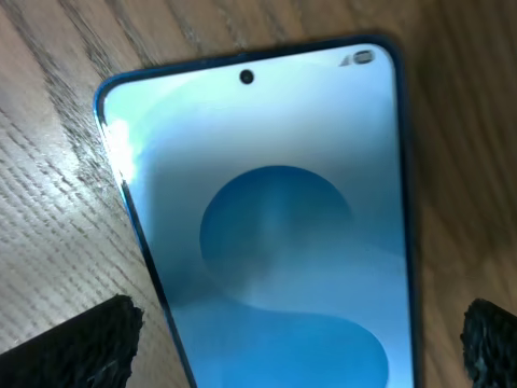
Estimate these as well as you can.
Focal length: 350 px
- Which vertical way does the arm shift, in its camera's picture, to aim straight at the phone seen at <254, 140>?
= up
